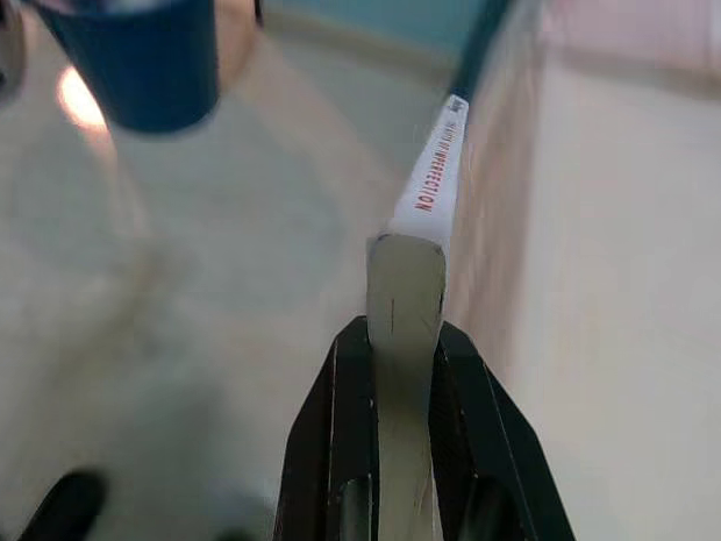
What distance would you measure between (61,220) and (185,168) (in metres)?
0.23

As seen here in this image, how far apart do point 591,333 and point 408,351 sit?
8.40 inches

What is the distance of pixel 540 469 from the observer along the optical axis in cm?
6.6

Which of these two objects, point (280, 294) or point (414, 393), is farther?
point (280, 294)

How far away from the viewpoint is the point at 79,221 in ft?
2.69

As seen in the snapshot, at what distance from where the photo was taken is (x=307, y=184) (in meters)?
0.89

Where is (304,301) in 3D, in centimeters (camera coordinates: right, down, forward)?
(-9.5, 5.3, 79.1)

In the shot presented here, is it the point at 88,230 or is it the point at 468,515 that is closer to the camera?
the point at 468,515

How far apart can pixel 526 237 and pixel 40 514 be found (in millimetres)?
688

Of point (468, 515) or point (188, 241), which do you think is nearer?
point (468, 515)

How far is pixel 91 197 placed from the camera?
2.760 ft

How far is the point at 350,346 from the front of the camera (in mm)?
84

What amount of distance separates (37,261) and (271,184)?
421mm

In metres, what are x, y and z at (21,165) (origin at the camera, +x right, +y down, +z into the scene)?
(-0.621, -0.192, 0.846)

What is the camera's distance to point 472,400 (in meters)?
0.07

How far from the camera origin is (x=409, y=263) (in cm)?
8.1

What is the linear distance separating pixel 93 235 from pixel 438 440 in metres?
0.88

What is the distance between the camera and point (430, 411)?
0.292 ft

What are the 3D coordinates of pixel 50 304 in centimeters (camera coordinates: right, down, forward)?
(-51.7, 5.6, 77.1)

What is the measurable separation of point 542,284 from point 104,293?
29.23 inches

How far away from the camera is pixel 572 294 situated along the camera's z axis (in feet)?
0.90
